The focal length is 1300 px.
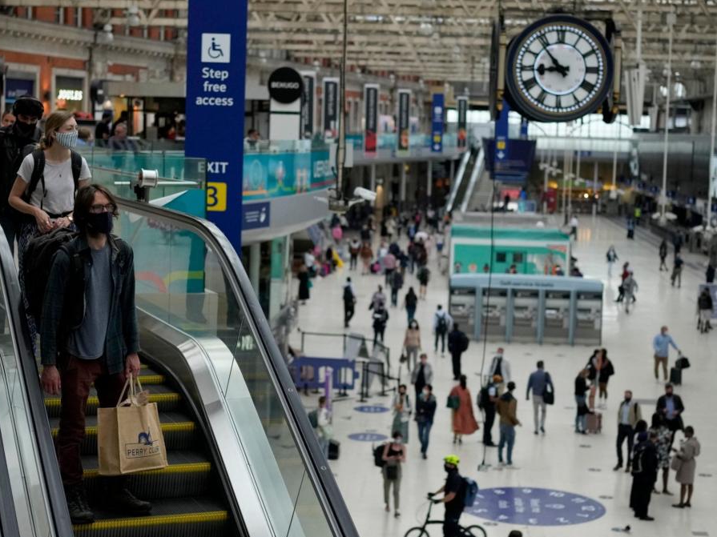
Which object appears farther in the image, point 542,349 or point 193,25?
point 542,349

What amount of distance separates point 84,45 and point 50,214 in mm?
37063

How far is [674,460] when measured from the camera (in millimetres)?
17831

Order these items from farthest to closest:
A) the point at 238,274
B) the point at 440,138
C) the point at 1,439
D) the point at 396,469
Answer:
1. the point at 440,138
2. the point at 396,469
3. the point at 238,274
4. the point at 1,439

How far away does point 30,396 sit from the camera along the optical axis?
214 inches

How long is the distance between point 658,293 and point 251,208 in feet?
80.5

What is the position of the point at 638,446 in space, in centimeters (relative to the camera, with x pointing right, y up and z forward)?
(380, -242, 1786)

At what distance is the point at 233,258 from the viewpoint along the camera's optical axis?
650 centimetres

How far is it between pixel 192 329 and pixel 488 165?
45.2 meters

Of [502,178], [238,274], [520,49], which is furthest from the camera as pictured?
[502,178]

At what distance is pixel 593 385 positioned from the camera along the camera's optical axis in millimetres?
24253

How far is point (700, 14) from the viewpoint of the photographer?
39.3 m

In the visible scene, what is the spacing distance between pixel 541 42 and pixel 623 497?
8.22m

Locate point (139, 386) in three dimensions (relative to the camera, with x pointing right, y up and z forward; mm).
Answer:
(-968, -525, 5746)

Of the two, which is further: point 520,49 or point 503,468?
point 503,468

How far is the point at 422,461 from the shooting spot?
19808 mm

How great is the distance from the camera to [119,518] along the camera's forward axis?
18.6 feet

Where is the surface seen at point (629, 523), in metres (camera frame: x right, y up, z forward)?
(3.49, -3.30, 16.94)

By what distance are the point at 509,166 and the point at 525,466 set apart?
30.4 meters

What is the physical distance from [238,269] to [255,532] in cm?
136

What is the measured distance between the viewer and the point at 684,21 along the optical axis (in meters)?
40.8

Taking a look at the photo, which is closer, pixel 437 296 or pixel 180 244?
pixel 180 244

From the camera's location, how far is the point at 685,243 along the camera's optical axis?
63.4 m
